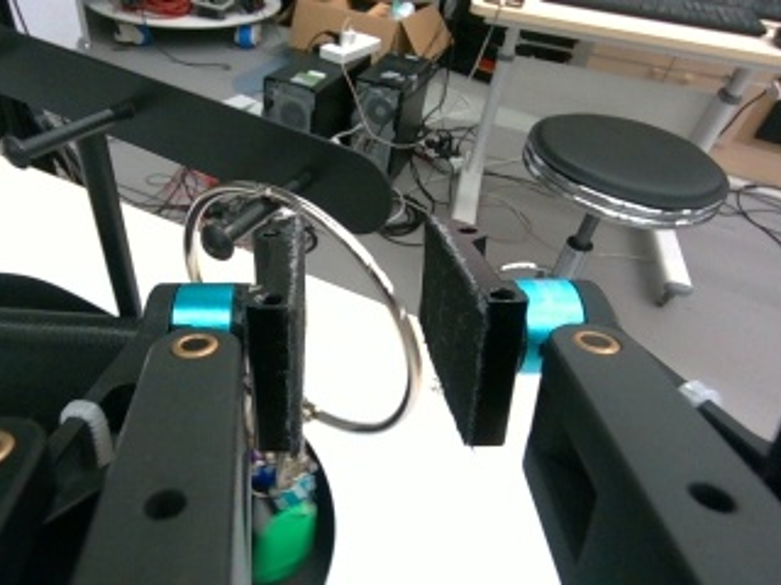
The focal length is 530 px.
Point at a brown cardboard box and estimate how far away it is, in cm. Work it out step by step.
Pixel: (418, 35)
Edges: (291, 25), (450, 34)
Size in the image = √((450 − 291)² + (34 − 25)²) = 159 px
Actual size ≈ 72.5 cm
Depth = focal length × actual size / size in the image = 530 × 72.5 / 159 = 241.7 cm
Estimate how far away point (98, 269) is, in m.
0.383
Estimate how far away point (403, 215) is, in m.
1.665
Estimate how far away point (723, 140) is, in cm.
204.5
